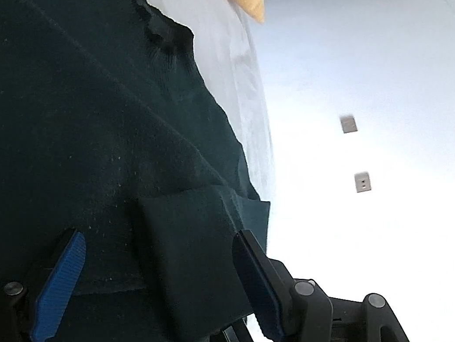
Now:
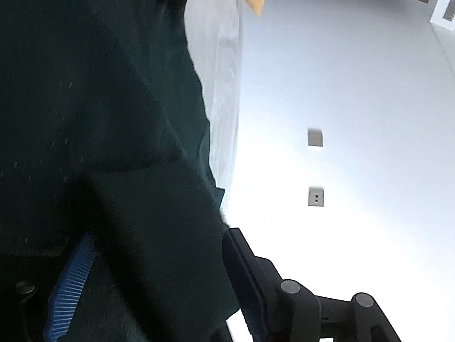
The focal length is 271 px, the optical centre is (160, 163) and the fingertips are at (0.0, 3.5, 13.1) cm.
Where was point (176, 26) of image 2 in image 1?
[189, 70]
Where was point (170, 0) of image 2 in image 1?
[179, 49]
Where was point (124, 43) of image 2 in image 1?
[150, 104]
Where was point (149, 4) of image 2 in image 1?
[161, 59]
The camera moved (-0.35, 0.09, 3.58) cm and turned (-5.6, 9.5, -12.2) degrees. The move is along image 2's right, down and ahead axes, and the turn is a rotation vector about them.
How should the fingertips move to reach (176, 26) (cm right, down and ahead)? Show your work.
Same point in image 1: (189, 70)
Lens distortion: too large to triangulate
Depth ~ 21.7 cm
Right of the camera ~ 1.4 cm
Down from the camera ~ -12.1 cm
Offset = (right, down, depth) - fingertips = (1.4, -12.1, 21.7) - (0.0, 3.5, 13.1) = (1.4, -15.6, 8.6) cm
If I closed now, would that point be between the fingertips? no
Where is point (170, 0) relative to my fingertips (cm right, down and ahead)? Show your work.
Same point in image 1: (179, 49)
Lens distortion: too large to triangulate
Depth ~ 19.7 cm
Right of the camera ~ 0.9 cm
Down from the camera ~ -13.7 cm
Offset = (right, down, depth) - fingertips = (0.9, -13.7, 19.7) - (0.0, 3.5, 13.1) = (0.9, -17.2, 6.6) cm
If I closed now, would that point be between the fingertips? no
